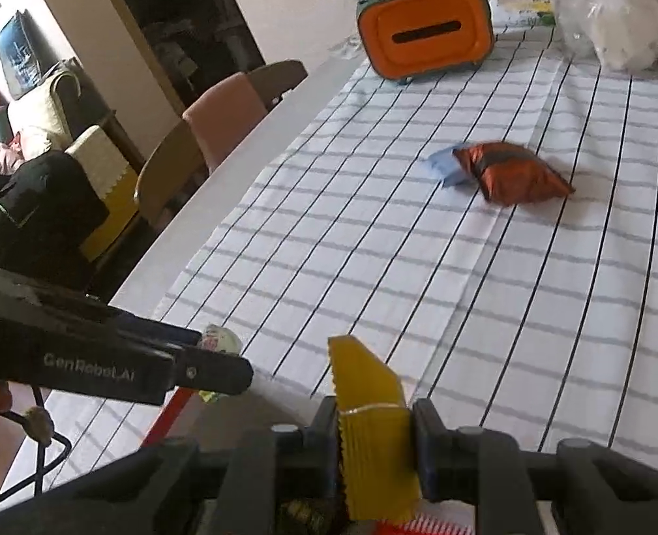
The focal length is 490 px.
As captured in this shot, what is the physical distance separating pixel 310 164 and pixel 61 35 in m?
1.831

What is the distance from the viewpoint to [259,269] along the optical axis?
0.535 metres

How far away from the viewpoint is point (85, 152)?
5.962ft

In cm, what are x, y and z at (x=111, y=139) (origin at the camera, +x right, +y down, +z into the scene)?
(-95.7, -55.9, 192.1)

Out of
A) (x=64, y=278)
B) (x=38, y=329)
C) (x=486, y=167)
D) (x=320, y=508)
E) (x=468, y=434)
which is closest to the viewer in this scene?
(x=468, y=434)

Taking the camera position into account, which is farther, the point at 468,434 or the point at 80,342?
the point at 80,342

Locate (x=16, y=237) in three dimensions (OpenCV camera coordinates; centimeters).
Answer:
(-118.9, -13.0, 156.3)

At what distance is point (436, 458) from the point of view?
0.298ft

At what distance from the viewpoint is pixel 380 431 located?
0.371ft

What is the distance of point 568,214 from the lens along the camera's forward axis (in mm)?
421

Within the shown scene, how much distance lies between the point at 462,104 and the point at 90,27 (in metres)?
1.953

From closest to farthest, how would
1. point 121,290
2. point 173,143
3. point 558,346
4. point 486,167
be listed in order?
1. point 558,346
2. point 486,167
3. point 121,290
4. point 173,143

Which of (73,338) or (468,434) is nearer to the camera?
(468,434)

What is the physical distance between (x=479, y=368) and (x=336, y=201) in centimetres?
28.3

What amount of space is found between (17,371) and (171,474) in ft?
0.313

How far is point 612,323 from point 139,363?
1.095 feet

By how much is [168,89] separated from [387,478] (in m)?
2.467

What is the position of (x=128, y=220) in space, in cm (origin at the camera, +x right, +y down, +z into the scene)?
(-89.0, -21.5, 201.4)

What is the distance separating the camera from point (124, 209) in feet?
6.545

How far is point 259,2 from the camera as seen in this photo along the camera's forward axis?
1.226 metres

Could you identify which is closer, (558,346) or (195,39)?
(558,346)

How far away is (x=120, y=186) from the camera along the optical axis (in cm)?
197.3

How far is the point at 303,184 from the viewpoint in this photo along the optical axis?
0.617 meters
